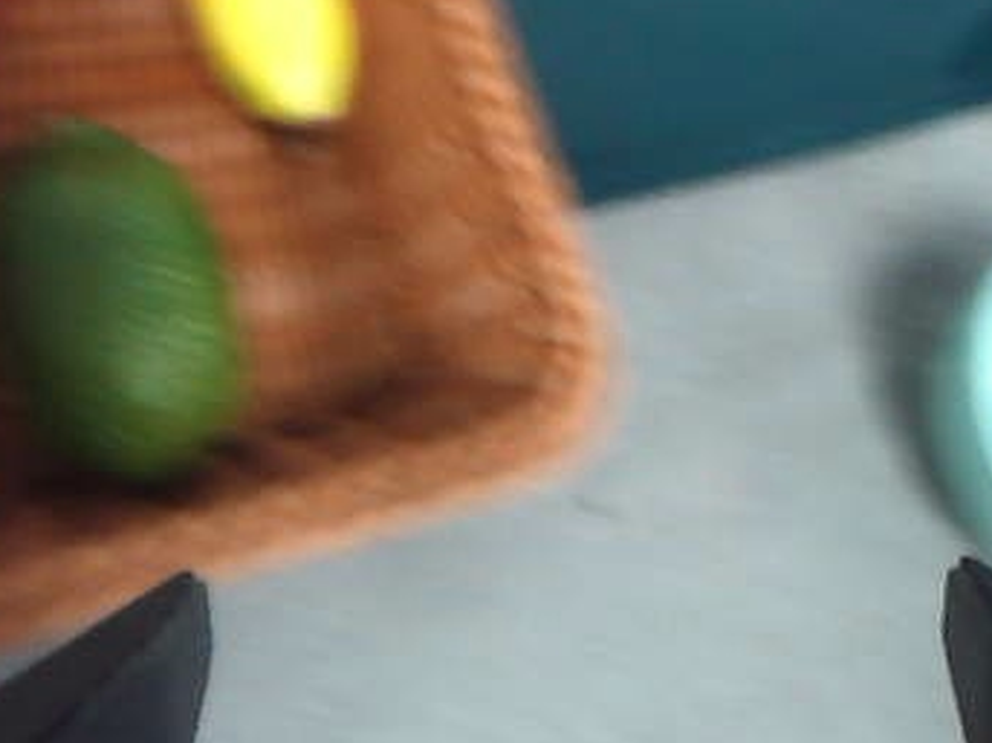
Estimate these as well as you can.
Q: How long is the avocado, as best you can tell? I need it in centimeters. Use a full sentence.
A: Measured along its longest side, the avocado is about 8.7 centimetres.
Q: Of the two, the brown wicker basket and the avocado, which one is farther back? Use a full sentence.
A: Depth comparison of the brown wicker basket and the avocado: the farther is the brown wicker basket.
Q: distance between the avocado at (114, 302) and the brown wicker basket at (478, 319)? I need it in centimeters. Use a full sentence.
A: From the avocado to the brown wicker basket it is 9.4 centimetres.
